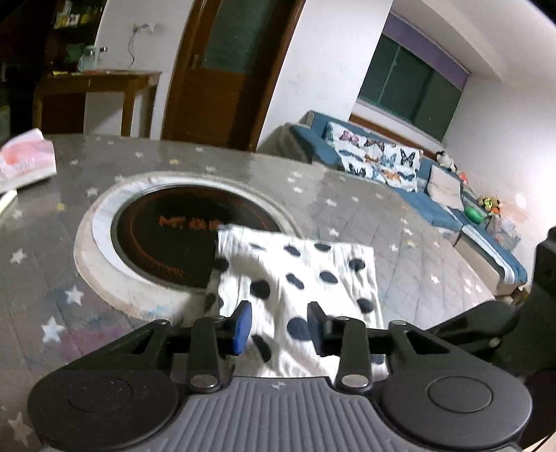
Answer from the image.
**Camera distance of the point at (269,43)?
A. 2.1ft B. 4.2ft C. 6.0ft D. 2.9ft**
C

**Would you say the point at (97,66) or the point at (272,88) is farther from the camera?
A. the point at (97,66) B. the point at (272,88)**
B

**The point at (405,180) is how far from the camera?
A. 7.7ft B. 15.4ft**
A

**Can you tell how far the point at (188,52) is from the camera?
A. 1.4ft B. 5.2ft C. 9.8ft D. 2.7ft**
B

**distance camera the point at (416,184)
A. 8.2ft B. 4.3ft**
A

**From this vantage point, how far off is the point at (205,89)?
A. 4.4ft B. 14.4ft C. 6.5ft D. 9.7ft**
C

